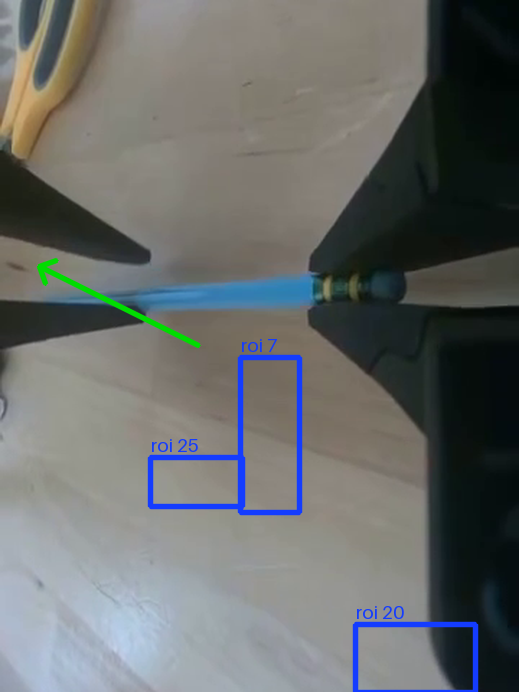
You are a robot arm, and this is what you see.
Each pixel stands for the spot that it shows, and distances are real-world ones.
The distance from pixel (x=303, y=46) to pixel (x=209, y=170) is 5 cm.
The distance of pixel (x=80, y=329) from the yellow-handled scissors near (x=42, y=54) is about 16 cm.
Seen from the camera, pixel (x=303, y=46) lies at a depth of 13 cm.
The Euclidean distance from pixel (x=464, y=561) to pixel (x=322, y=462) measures 9 cm.
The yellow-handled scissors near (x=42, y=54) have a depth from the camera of 22 cm.
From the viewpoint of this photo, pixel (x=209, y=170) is 15 cm away.
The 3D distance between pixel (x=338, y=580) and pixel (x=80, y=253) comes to 12 cm.
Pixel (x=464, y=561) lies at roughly 4 cm from the camera.
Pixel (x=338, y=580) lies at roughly 12 cm from the camera.
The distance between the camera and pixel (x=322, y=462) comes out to 12 cm.
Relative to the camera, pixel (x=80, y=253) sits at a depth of 15 cm.
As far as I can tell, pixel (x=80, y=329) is 14 cm from the camera.
